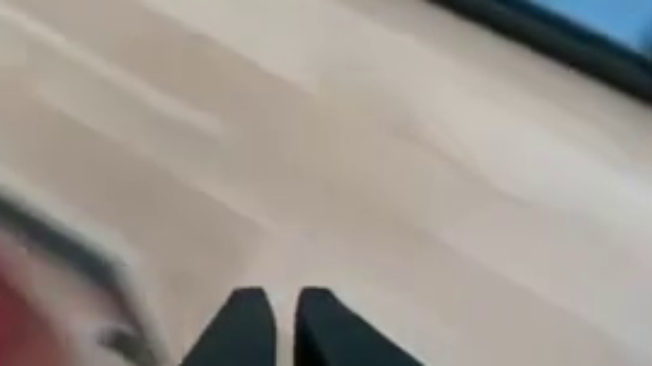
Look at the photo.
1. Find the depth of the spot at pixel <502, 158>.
It's roughly 51.4cm from the lens.
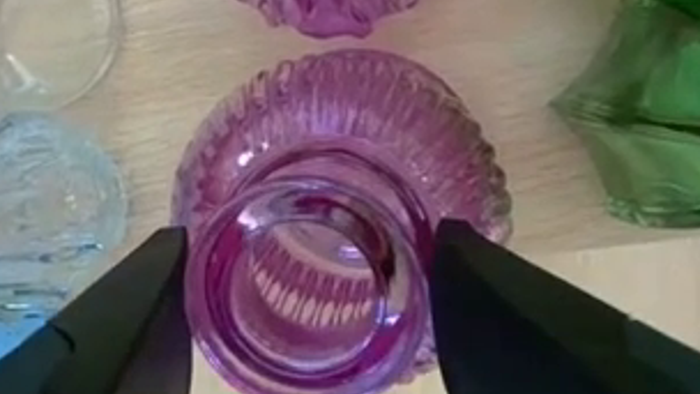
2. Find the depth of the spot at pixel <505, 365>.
It's roughly 8.8cm from the lens.
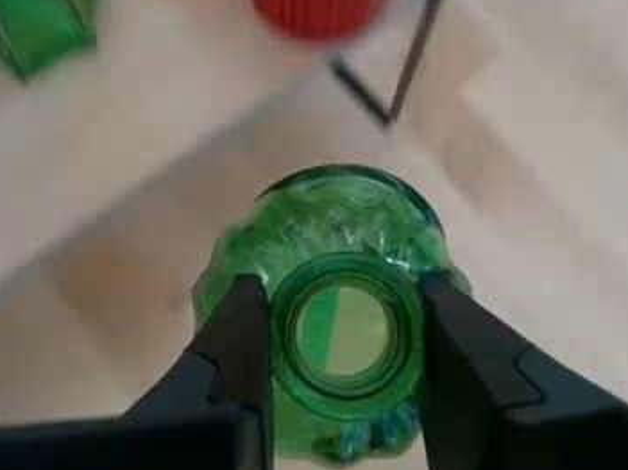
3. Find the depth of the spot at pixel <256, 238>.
It's roughly 11.3cm from the lens.
